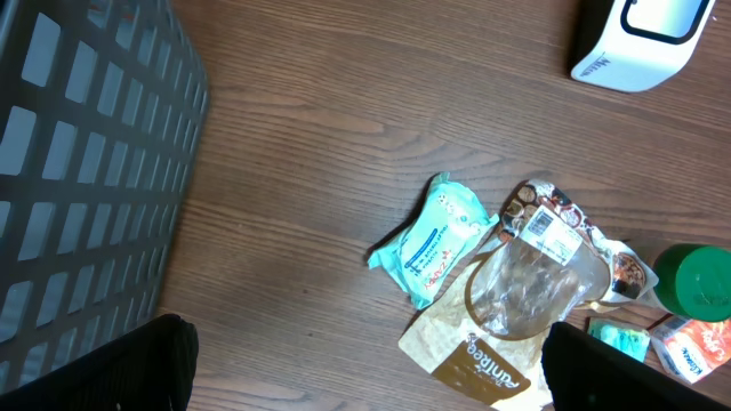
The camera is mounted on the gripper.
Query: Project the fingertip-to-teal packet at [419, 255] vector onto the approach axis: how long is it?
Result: 22.6 centimeters
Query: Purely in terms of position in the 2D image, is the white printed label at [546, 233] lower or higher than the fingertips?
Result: higher
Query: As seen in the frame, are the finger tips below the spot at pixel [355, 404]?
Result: no
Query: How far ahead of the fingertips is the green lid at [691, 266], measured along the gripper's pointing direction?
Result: 19.0 centimeters
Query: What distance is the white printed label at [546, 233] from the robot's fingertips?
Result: 31.1 centimeters
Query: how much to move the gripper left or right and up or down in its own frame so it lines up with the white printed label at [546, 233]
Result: 17.2 centimeters to the right / 10.7 centimeters down
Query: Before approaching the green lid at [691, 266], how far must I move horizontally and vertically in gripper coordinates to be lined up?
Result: 27.8 centimeters to the right / 11.2 centimeters down
